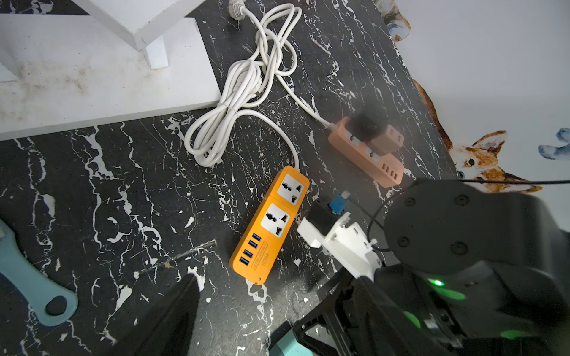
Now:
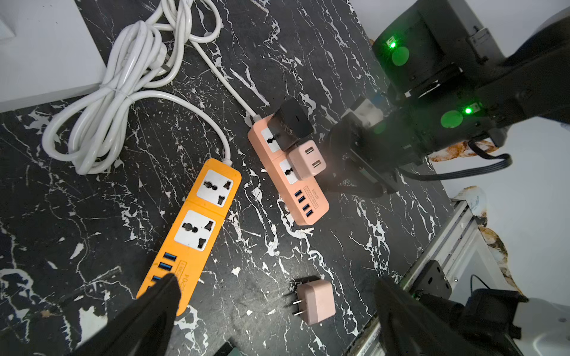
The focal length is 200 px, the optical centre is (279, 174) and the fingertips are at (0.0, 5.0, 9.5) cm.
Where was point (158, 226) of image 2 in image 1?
[242, 214]
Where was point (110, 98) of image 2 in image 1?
[223, 113]
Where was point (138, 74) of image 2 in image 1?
[244, 97]
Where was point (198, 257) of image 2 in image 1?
[276, 241]
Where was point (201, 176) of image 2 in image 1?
[281, 178]
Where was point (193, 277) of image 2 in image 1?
[272, 256]
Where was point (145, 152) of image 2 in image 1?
[238, 155]
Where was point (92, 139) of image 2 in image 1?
[210, 141]
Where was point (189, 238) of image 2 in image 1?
[270, 226]
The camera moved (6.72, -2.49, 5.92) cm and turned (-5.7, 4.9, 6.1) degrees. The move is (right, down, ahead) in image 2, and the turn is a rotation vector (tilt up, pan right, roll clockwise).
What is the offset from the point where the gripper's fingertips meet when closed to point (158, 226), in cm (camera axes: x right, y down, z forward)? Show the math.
Same point in image 1: (242, 214)
Lens distortion: small
With the camera's turn undone = (242, 214) rotated by (5.7, -4.9, -6.1) degrees = (228, 199)
Shift in x = 228 - 158 = 70 px
Pixels from centre = 228 - 279 = -51 px
Depth = (focal length * move right - pixels from centre * move ahead) / shift = (200 * 6.72 - (-51) * 5.92) / 70 = (1344 - (-301.92)) / 70 = 1645.92 / 70 = 23.5 cm
Right of the camera ≈ -14.3 cm
Down from the camera ≈ 5.7 cm
From the fingertips = (right, down, depth) - fingertips = (-14.3, 5.7, 23.5) - (0.0, 5.0, 9.5) = (-14.3, 0.7, 14.0) cm
Would the fingertips close on that exact spot? no
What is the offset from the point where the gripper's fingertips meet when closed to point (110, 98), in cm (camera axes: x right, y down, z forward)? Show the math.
Same point in image 1: (223, 113)
Lens distortion: small
With the camera's turn undone = (223, 113) rotated by (5.7, -4.9, -6.1) degrees = (194, 96)
Shift in x = 194 - 110 = 84 px
Pixels from centre = 194 - 279 = -85 px
Depth = (focal length * move right - pixels from centre * move ahead) / shift = (200 * 6.72 - (-85) * 5.92) / 84 = (1344 - (-503.2)) / 84 = 1847.2 / 84 = 22.0 cm
Right of the camera ≈ -18.7 cm
Down from the camera ≈ -7.8 cm
From the fingertips = (right, down, depth) - fingertips = (-18.7, -7.8, 22.0) - (0.0, 5.0, 9.5) = (-18.7, -12.8, 12.5) cm
Would the fingertips close on that exact spot? no
